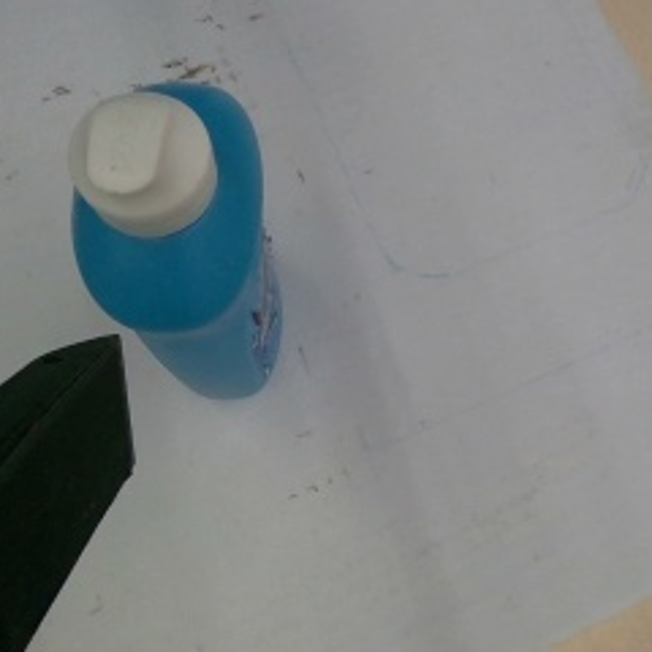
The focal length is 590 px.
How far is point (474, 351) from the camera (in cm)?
32.3
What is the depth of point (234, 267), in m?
0.161
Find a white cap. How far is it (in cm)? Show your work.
Position in the image: (145, 175)
Opposite edges: (71, 164), (213, 164)
Size in pixels = 213 - 71 = 142 px
Real size ~ 3.0 cm
Distance from the camera = focal length * real size / size in pixels = 590 * 3.0 / 142 = 12.5 cm
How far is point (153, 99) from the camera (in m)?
0.131
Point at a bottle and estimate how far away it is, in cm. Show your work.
Position in the image: (172, 243)
Opposite edges: (78, 257), (264, 231)
Size in pixels = sqrt((264 - 78)**2 + (257 - 231)**2) = 188 px
Real size ~ 5.0 cm
Distance from the camera = focal length * real size / size in pixels = 590 * 5.0 / 188 = 15.7 cm
